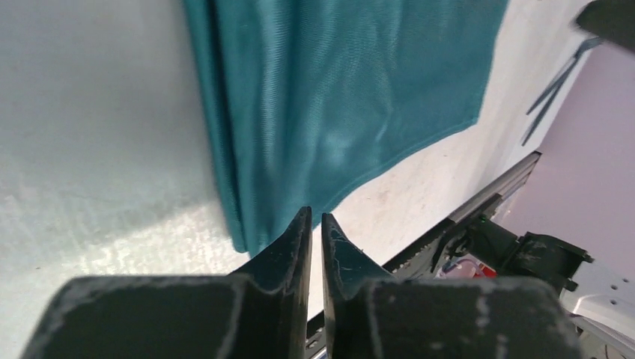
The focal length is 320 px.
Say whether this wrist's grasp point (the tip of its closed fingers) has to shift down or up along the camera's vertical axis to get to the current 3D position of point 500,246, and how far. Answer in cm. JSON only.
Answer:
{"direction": "down", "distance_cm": 7.7}

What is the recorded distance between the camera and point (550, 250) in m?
0.427

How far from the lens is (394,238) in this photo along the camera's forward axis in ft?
1.056

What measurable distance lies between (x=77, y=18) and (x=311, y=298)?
9.04 inches

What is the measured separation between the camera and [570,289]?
0.392m

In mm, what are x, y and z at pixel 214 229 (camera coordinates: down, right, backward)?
(23, -49, -150)

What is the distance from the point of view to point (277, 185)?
0.159 metres

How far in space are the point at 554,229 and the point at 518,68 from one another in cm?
54.2

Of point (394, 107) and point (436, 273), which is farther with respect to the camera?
point (436, 273)

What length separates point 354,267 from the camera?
0.082 meters

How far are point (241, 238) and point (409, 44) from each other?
14.2 centimetres

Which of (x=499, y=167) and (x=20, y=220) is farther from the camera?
(x=499, y=167)

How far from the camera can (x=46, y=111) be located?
0.087 m

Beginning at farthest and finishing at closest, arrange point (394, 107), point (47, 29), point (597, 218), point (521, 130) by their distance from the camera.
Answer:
1. point (597, 218)
2. point (521, 130)
3. point (394, 107)
4. point (47, 29)

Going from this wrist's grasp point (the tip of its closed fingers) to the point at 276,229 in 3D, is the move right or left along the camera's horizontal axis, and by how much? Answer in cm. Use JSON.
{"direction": "left", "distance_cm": 2.1}

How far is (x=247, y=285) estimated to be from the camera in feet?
0.119

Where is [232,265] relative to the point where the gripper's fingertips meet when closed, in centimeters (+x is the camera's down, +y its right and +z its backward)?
(2.7, -4.5, -2.2)

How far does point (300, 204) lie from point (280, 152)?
3.8 cm

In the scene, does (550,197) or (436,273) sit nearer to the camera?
(436,273)

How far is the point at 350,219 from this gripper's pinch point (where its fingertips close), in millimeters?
92

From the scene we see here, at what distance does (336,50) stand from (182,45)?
0.226 feet

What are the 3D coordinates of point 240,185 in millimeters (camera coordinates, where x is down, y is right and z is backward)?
(2, -35, -142)

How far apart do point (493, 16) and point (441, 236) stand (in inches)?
11.42

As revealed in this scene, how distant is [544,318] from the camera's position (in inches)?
1.23

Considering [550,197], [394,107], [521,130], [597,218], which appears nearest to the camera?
[394,107]

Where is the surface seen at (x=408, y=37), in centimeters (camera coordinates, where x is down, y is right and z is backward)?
(-8.0, 5.0, -17.9)

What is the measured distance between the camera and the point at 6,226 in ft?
0.307
